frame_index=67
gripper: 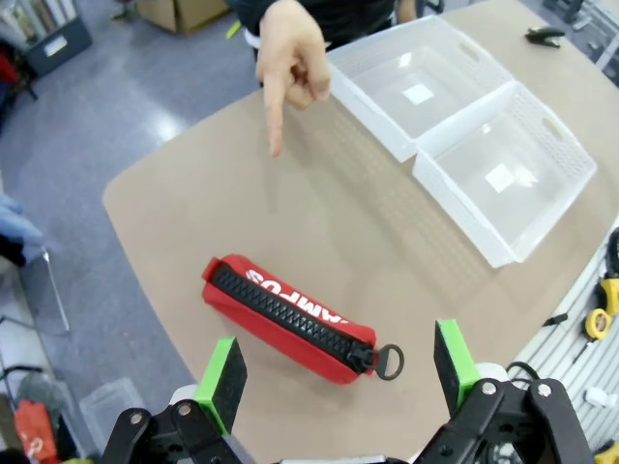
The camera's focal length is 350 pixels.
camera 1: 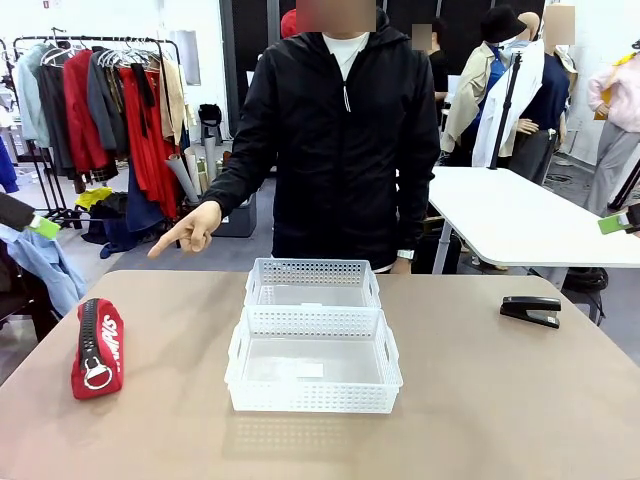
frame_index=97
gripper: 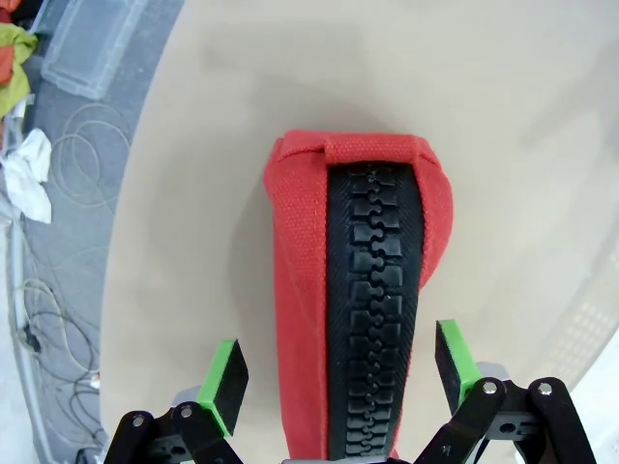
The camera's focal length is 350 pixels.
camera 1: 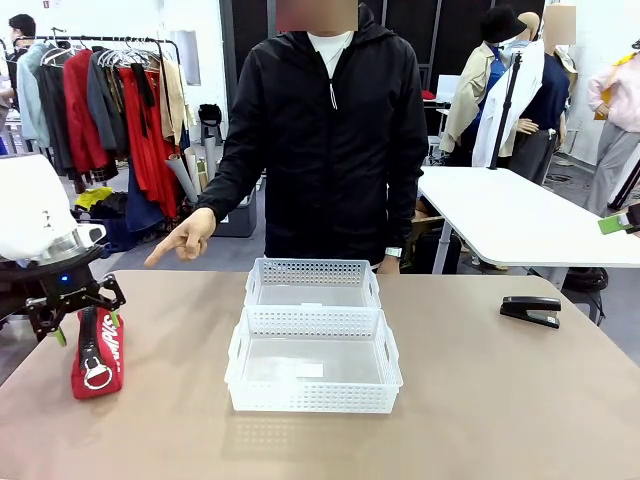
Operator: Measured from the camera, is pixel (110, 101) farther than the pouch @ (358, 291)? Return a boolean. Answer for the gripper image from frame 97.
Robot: true
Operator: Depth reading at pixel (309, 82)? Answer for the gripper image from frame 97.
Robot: It's roughly 16.5 cm from the lens.
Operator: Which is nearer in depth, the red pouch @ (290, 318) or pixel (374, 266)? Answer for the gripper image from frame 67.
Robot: Closer: the red pouch @ (290, 318)
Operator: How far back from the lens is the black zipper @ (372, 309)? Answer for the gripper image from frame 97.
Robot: I'd estimate 9.5 cm.
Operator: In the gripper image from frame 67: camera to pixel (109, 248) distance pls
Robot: 143.3 cm or so.
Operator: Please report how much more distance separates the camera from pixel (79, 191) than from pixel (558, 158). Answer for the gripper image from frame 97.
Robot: The gap is 82.8 cm.
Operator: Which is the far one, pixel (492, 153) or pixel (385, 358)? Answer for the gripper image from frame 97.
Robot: Farther: pixel (492, 153)
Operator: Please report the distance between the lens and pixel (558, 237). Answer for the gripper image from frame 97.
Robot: 20.1 cm from the camera.
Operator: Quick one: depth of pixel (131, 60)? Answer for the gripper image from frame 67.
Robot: Somewhere near 191.5 cm.
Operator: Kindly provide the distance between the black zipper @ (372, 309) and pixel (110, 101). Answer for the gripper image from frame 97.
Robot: 113.0 cm or so.
